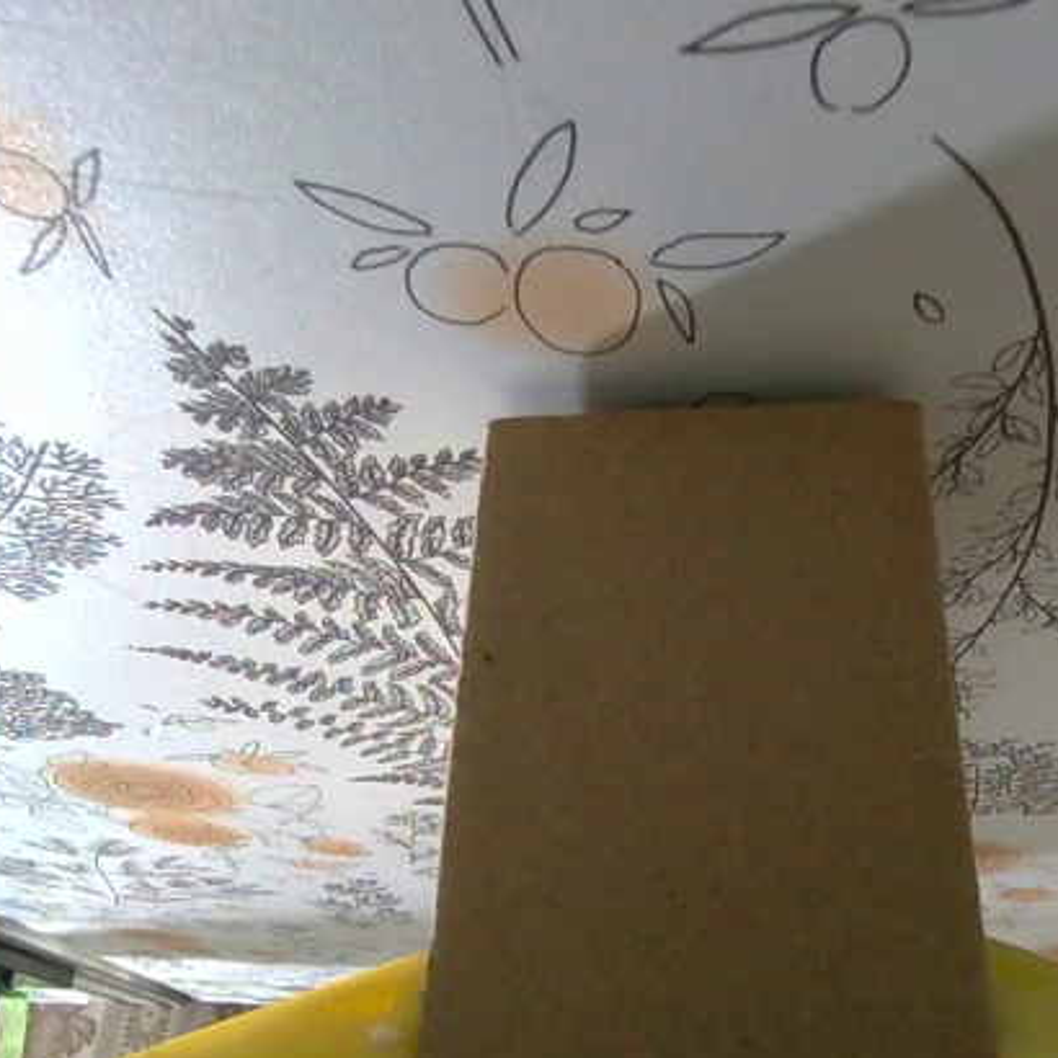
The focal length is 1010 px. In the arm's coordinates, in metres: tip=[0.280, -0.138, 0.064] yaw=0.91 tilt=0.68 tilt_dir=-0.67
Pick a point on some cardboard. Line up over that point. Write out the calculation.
Cardboard: at (708, 1018)
Going straight down, the gripper lands at: (688, 515)
Offset right in the image ≈ 0.001 m
Offset up in the image ≈ 0.023 m (measured parallel to the ground, though from here the point appears below the landing spot)
Image right, in the arm's axes = (cos(yaw), sin(yaw)) = (cos(0.91), sin(0.91)) = (0.614, 0.790)
Image up, in the arm's axes = (-sin(yaw), cos(yaw)) = (-0.790, 0.614)
Move = offset right × image right + offset up × image up = 0.001 × (0.614, 0.790) + 0.023 × (-0.790, 0.614) = (-0.018, 0.015) m
New position = tip + move = (0.280, -0.138) + (-0.018, 0.015) = (0.262, -0.123) m
Distance to move = √((-0.018)² + 0.015²) = 0.023 m
Already lined up (within 0.02 m)? 0.023 ≥ 0.02, so no
